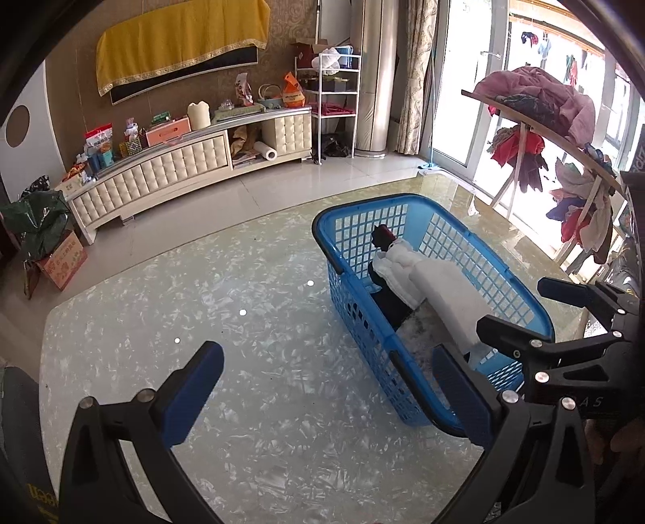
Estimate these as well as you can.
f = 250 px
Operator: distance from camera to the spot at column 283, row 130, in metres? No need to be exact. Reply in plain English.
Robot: The distance between the lens and the spot at column 283, row 130 is 1.40m.
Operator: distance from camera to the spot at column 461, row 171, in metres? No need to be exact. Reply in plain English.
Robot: The distance between the lens and the spot at column 461, row 171 is 1.63m.
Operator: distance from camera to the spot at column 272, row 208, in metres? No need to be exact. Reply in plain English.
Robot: The distance between the lens and the spot at column 272, row 208 is 1.25m.
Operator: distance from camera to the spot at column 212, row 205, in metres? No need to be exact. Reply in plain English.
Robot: The distance between the lens and the spot at column 212, row 205 is 1.26m.
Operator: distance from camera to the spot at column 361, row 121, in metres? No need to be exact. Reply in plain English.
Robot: The distance between the lens and the spot at column 361, row 121 is 1.60m.
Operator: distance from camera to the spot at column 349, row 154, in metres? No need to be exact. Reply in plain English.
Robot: The distance between the lens and the spot at column 349, row 154 is 1.73m.
